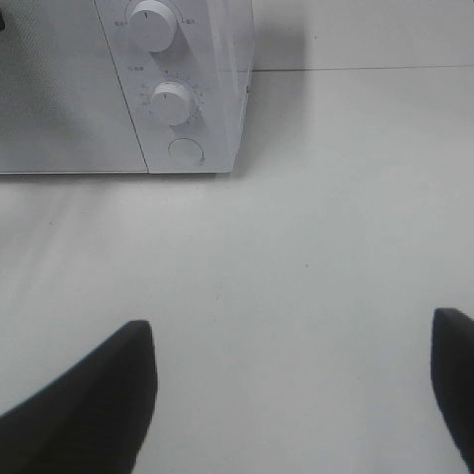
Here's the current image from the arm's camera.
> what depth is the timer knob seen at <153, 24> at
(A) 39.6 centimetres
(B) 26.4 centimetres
A
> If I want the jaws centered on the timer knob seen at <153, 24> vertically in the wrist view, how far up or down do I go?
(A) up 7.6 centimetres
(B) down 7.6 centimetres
A
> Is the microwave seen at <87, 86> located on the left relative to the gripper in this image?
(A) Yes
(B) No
A
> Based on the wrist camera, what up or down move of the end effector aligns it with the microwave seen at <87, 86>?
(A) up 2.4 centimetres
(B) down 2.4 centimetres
A
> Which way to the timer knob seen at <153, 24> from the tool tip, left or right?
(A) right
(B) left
B
